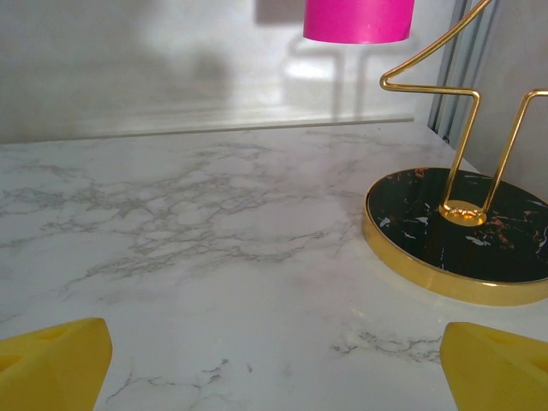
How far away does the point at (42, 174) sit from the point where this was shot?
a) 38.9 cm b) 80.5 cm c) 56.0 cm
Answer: a
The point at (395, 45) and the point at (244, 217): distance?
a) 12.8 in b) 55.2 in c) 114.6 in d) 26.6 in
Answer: a
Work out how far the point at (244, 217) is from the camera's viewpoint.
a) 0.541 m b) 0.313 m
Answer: b
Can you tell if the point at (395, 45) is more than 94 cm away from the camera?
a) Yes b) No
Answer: b
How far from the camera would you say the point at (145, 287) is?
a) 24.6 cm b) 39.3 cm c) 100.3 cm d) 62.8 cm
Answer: a
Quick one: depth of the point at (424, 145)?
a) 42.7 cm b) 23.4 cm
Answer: a
